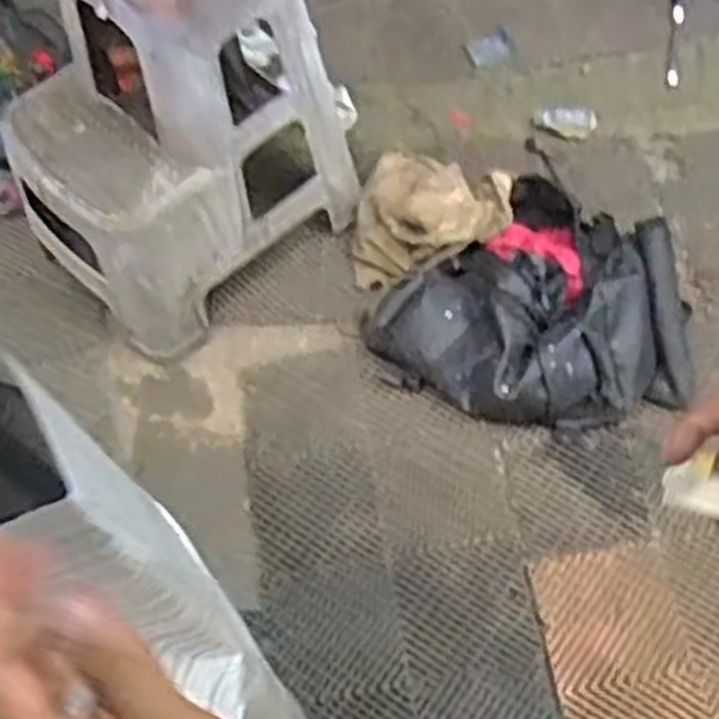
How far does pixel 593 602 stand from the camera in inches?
57.39

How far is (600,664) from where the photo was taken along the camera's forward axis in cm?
140.7

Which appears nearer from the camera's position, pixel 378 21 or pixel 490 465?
pixel 490 465

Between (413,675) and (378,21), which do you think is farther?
(378,21)

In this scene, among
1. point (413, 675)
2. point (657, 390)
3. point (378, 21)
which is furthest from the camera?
point (378, 21)

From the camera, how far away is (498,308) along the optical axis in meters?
1.577

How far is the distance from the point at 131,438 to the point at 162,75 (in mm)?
589

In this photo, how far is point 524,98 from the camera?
2007mm

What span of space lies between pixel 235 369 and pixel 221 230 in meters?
0.245

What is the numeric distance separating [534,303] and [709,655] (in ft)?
1.922

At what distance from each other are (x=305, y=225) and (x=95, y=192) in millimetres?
410

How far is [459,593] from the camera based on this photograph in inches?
58.87

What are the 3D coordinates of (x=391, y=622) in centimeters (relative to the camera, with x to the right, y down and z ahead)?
(4.8, 39.3, 147.4)

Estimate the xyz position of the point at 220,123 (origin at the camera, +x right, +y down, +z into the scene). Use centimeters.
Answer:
(-20.7, -35.2, 152.6)

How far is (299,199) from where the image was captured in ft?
5.680

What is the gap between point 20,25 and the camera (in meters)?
2.154

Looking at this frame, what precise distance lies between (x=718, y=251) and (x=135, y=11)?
1035 mm

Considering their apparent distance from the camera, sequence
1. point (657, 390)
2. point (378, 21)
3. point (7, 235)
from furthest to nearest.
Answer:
point (378, 21) > point (7, 235) > point (657, 390)

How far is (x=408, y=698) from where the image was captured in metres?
1.418

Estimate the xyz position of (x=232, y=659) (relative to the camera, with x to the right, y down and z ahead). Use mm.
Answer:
(-77, 183, 603)

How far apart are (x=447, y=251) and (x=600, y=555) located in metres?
0.553

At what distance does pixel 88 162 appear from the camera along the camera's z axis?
62.78 inches

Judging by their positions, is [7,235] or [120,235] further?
[7,235]
